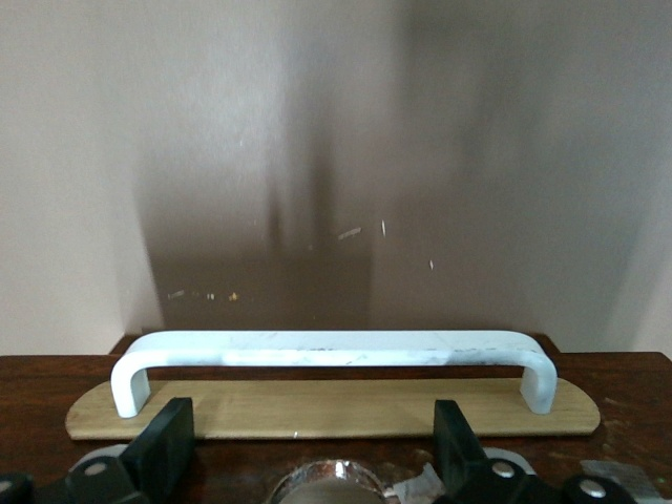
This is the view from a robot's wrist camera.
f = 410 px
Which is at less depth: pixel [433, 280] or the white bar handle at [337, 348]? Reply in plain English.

The white bar handle at [337, 348].

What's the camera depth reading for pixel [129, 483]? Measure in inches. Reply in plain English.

Somewhere near 4.0in.

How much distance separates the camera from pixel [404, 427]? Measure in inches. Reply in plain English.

It's about 7.7in away.

